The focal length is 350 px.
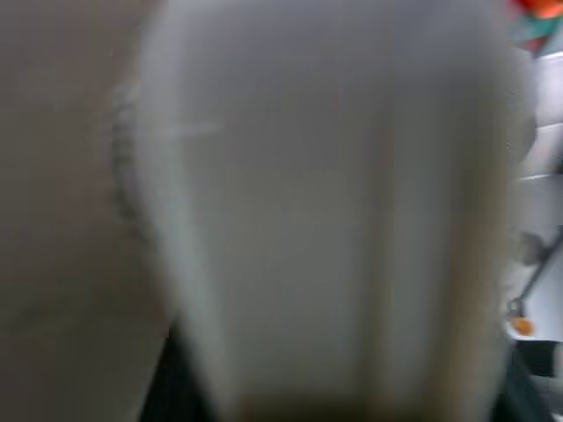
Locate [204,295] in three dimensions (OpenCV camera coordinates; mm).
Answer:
(-15, 16, 68)

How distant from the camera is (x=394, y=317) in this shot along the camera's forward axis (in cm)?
6.4

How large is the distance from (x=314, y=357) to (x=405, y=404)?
0.019 metres

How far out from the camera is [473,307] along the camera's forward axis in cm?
6.9

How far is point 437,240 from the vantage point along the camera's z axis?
0.258 feet

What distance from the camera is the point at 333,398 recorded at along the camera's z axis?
0.064 metres

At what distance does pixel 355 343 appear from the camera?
0.204 feet

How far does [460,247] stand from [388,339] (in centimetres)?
3.4

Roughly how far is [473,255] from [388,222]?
0.082ft

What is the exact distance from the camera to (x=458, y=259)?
0.255 ft

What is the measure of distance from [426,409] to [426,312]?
0.056 feet

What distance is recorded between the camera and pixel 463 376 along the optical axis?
0.194 feet

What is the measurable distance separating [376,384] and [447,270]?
0.094 feet

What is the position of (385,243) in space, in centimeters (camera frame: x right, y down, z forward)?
(2.2, 0.7, 7.4)

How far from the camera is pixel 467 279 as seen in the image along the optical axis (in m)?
0.074

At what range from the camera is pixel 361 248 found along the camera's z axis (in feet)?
0.238

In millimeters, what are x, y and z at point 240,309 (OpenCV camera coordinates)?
(-8, 18, 65)
